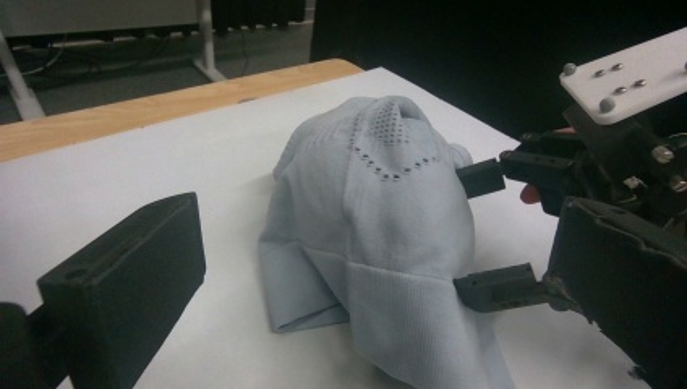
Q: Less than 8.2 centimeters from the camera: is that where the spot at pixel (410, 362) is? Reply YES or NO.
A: NO
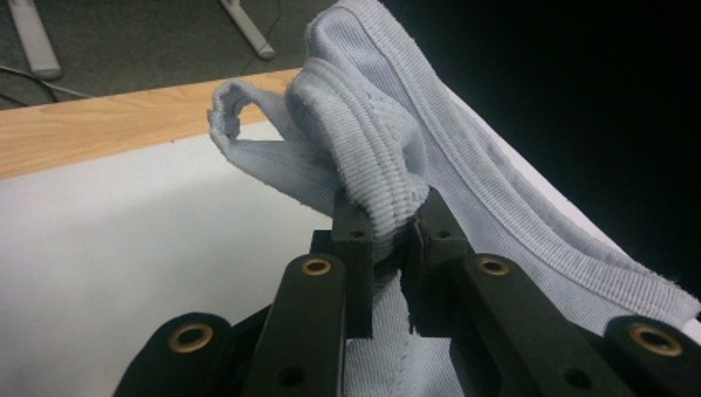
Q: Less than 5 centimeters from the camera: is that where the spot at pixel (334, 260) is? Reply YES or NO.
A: NO
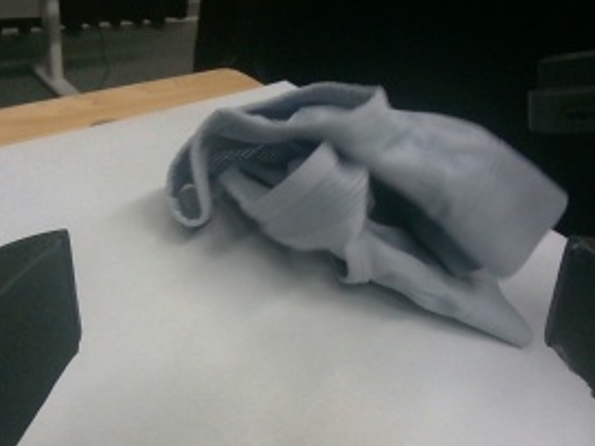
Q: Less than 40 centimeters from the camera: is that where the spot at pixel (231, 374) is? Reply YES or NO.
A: YES
